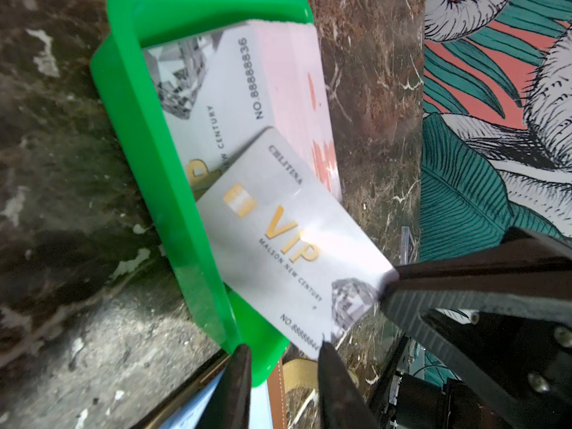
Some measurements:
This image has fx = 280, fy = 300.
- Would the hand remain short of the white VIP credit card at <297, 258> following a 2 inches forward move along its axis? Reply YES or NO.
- NO
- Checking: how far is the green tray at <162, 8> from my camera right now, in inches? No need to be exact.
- 3 inches
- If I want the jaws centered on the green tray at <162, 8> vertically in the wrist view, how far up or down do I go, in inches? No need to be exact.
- up by 4 inches
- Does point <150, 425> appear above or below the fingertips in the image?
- below
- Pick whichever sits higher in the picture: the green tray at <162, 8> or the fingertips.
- the green tray at <162, 8>
